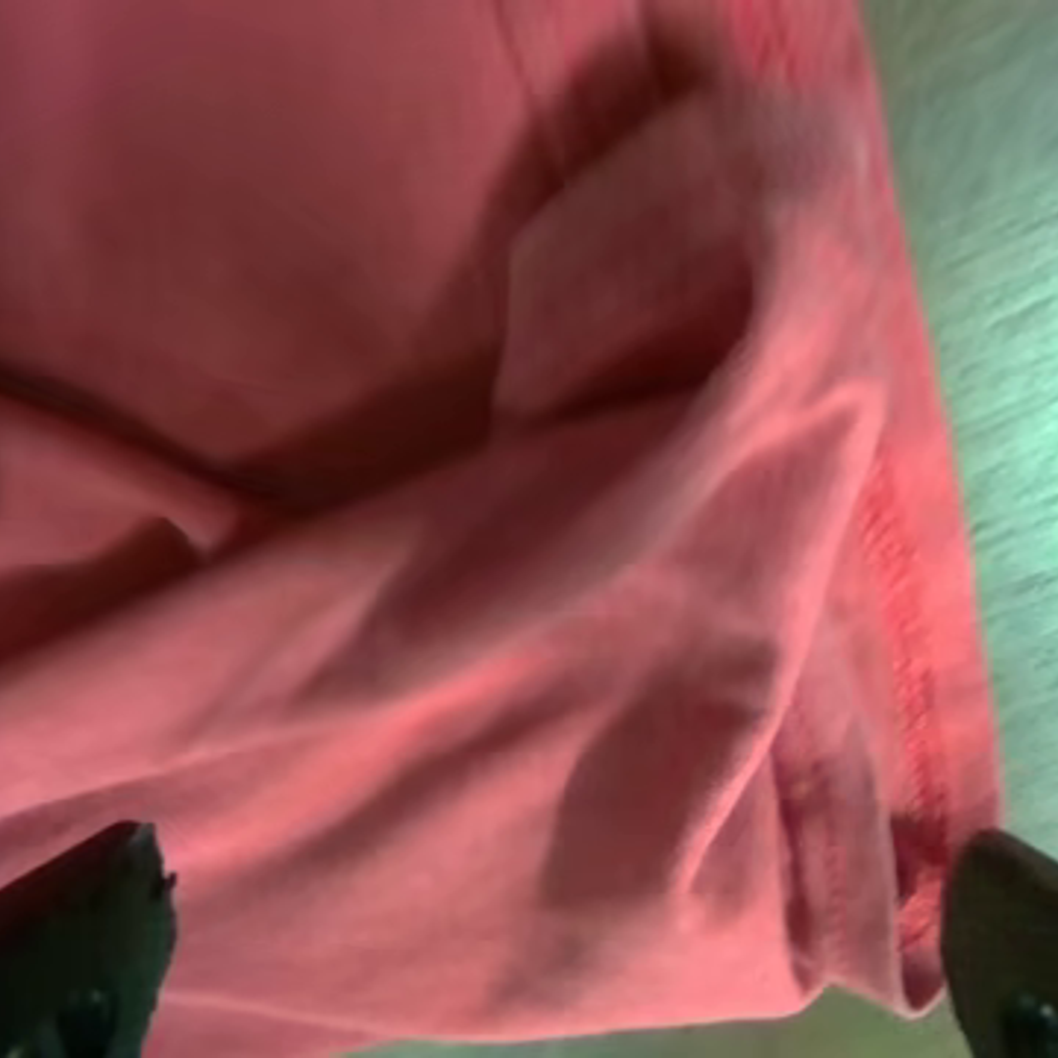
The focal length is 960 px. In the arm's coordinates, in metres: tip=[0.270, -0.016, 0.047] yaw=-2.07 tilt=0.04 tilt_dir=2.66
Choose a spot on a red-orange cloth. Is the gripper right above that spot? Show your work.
Red-orange cloth: at (286, 454)
Where the gripper would land: (556, 628)
Gap right in the picture ≈ -0.039 m
Gap up in the picture ≈ 0.021 m
Picture right, in the arm's axes = (cos(yaw), sin(yaw)) = (cos(-2.07), sin(-2.07)) = (-0.479, -0.878)
Picture up, in the arm's axes = (-sin(yaw), cos(yaw)) = (0.878, -0.479)
Move = gap right × picture right + gap up × picture up = -0.039 × (-0.479, -0.878) + 0.021 × (0.878, -0.479) = (0.037, 0.024) m
New position = tip + move = (0.270, -0.016) + (0.037, 0.024) = (0.307, 0.008) m
Distance to move = √(0.037² + 0.024²) = 0.044 m
Lined up (within 0.02 m)? 0.044 ≥ 0.02, so no
